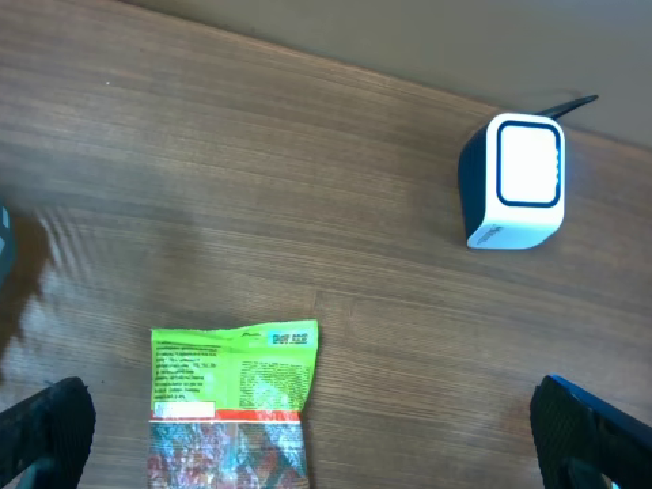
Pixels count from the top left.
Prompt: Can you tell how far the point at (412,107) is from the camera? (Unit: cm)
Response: About 53 cm.

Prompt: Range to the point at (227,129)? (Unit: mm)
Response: That's 467 mm.

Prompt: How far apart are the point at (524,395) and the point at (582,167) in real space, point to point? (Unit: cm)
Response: Best guess: 30 cm.

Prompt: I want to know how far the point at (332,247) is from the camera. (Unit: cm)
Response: Estimated at 45 cm.

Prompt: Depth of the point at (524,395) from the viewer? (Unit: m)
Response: The point at (524,395) sits about 0.44 m away.

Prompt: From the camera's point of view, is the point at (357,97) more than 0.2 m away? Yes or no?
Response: yes

